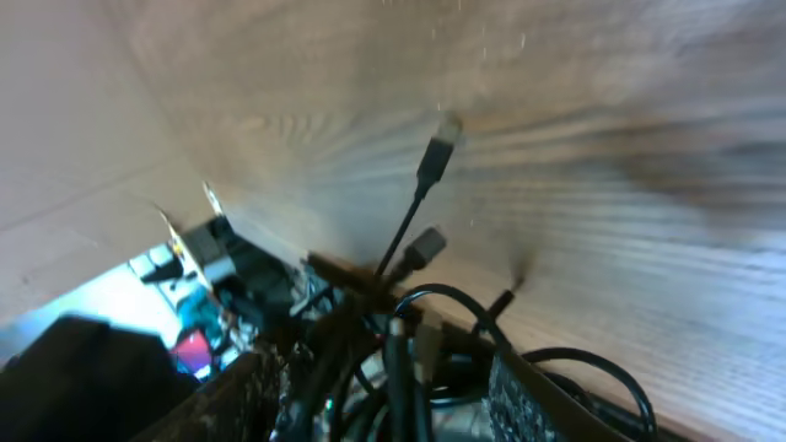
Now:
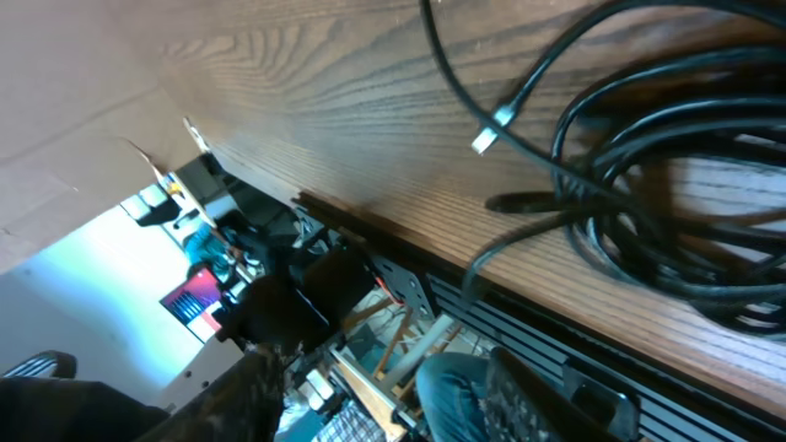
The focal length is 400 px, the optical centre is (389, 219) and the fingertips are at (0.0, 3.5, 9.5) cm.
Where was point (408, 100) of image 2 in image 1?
[413, 177]
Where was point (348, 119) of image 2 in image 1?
[359, 191]
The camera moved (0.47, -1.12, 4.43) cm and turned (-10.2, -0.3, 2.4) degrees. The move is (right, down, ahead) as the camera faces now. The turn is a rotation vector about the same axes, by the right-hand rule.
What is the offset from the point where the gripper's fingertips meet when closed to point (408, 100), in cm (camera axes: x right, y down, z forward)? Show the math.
Same point in image 1: (413, 177)
Lens distortion: small
Corrected for the turn = (413, 177) rotated by (10.2, 0.3, -2.4) degrees = (413, 102)
Shift in x = 413 - 408 = 5 px, too small to triangulate
Depth ≈ 24.2 cm
Right of the camera = (x - centre x) · depth / focal length = (408 - 389) · 24.2 / 400 = 1.1 cm
Down from the camera = (y - centre y) · depth / focal length = (100 - 219) · 24.2 / 400 = -7.2 cm
Offset = (right, down, depth) - fingertips = (1.1, -7.2, 24.2) - (0.0, 3.5, 9.5) = (1.1, -10.7, 14.7) cm
Between the fingers? no
